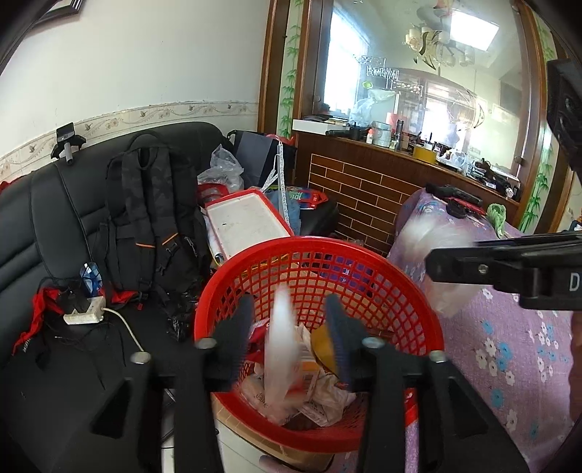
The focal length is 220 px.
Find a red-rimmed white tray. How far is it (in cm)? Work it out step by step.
Location: (247, 222)
Edge pixels: (208, 235), (274, 208)
Apparent size = √((274 − 208)² + (235 − 208)²) = 71 px
True size ≈ 24.2 cm
Distance = focal length × true size / apparent size = 220 × 24.2 / 71 = 75.0 cm
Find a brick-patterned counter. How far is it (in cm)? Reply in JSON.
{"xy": [363, 189], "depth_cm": 98.9}
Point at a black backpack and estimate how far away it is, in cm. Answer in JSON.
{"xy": [152, 218], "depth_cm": 55.8}
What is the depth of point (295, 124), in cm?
104.1
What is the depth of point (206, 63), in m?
0.925
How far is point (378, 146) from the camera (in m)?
0.860
